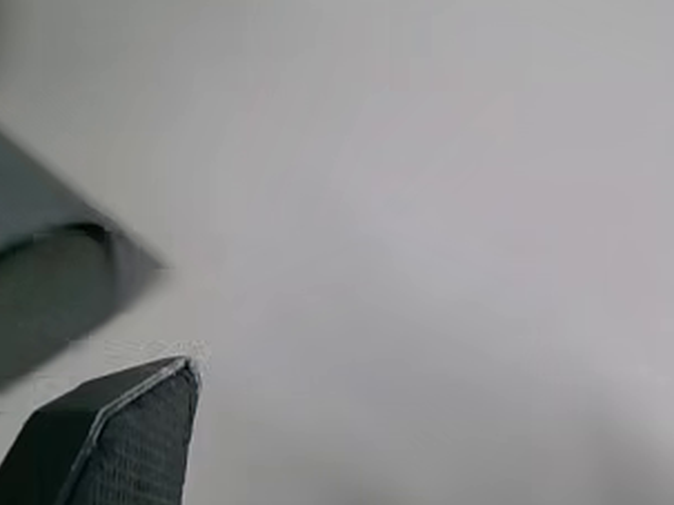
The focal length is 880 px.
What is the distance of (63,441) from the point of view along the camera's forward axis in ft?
0.236

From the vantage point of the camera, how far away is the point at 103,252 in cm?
19.5

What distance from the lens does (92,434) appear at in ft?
0.239

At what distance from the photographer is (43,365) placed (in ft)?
0.637

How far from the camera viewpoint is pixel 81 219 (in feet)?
0.619

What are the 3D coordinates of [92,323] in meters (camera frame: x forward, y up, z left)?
(0.201, -0.016, 0.055)

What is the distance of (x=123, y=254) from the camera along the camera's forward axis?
0.217 metres

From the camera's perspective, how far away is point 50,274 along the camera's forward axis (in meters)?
0.187

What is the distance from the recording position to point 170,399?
94 millimetres

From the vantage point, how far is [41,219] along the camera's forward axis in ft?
0.609

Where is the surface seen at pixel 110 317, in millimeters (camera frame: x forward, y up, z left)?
(204, -15, 52)
